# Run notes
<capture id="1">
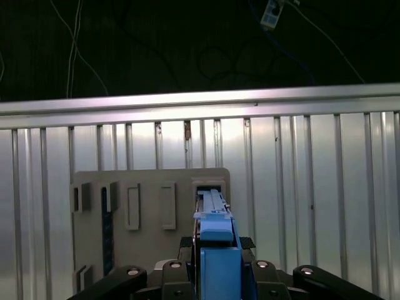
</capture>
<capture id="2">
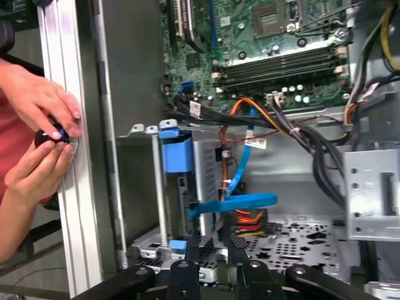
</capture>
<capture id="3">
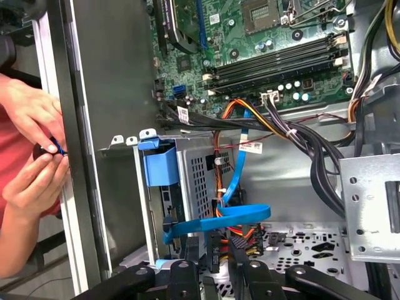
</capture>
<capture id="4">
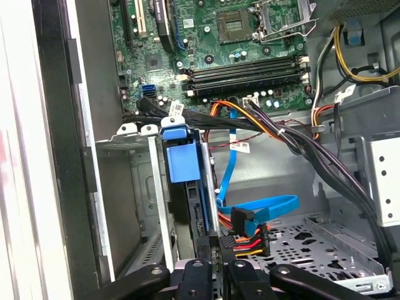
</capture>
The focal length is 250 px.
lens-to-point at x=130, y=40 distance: 31.6cm
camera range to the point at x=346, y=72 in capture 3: 25.5cm
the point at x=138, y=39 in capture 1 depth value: 118.6cm
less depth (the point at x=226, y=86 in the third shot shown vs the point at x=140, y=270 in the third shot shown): the point at x=140, y=270 in the third shot shown
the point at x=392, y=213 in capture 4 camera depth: 17.2cm
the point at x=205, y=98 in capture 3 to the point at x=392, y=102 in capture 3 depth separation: 18.4cm
